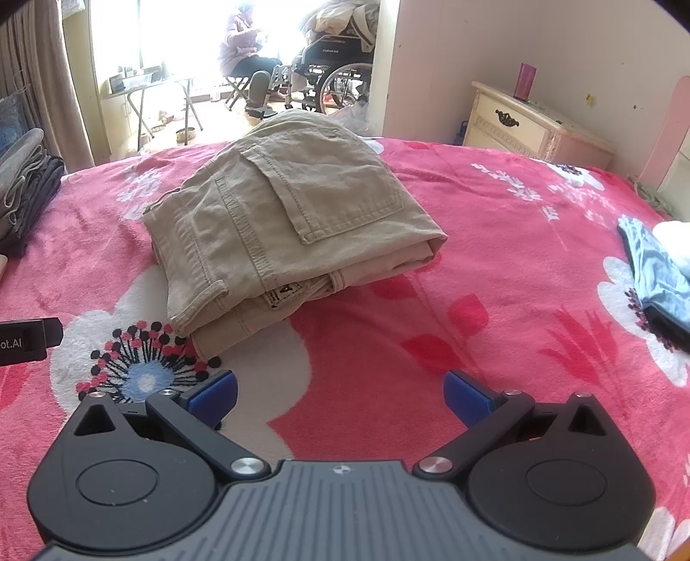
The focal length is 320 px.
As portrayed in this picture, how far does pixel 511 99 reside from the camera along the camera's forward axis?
92.0 cm

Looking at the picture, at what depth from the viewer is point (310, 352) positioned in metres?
0.240

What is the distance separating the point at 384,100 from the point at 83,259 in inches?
55.46

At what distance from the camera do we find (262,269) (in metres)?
0.201

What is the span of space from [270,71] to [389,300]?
7.718 ft

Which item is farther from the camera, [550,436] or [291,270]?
[291,270]

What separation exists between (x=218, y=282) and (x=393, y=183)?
0.584 feet

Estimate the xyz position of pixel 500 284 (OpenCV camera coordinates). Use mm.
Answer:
(161, -14, 310)

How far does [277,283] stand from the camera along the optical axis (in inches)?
7.91

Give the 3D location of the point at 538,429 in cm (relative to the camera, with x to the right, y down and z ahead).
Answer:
(5.4, 3.7, 7.3)

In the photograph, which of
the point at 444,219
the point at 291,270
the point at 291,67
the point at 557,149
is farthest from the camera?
the point at 291,67

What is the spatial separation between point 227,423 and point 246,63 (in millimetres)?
2520

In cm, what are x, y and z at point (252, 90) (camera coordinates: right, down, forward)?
(-57.9, -128.7, 163.8)

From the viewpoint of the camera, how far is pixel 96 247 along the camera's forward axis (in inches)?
11.58

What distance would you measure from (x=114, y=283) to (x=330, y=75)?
1.685 meters

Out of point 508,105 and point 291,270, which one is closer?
point 291,270

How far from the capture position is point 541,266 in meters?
0.339

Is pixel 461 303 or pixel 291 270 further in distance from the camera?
pixel 461 303

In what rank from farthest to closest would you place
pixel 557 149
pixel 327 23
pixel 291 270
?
pixel 327 23
pixel 557 149
pixel 291 270

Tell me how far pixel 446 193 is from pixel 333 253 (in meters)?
0.272

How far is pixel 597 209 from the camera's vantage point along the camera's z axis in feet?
1.575

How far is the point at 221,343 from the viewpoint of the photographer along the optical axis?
20.6 centimetres

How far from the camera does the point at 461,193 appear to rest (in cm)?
42.4
